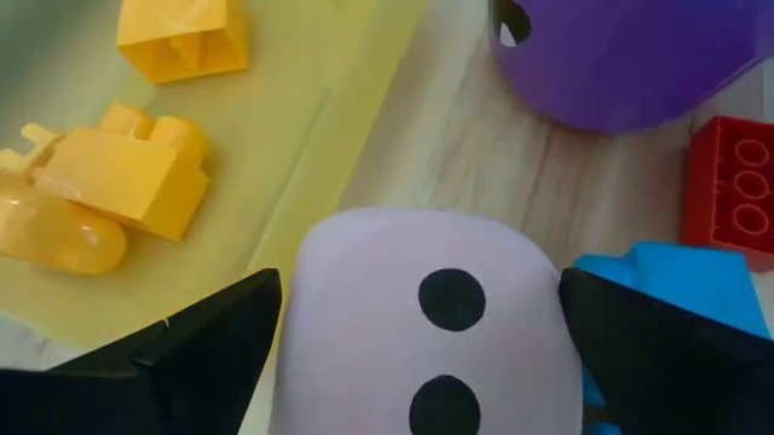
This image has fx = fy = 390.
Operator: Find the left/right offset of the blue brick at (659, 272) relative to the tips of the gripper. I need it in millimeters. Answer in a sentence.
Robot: Centering the tool tip on the blue brick at (659, 272) calls for a sideways translation of 90 millimeters right.
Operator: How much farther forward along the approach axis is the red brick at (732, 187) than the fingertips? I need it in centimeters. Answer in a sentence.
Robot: The remaining forward travel before the fingers are even with the red brick at (732, 187) is 6.3 centimeters.
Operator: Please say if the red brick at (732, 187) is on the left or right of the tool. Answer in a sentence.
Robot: With the gripper as reference, the red brick at (732, 187) sits to the right.
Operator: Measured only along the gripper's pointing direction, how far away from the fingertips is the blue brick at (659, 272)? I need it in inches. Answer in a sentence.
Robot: Along the tool axis, the blue brick at (659, 272) sits beyond the tool tip by 1.3 inches.
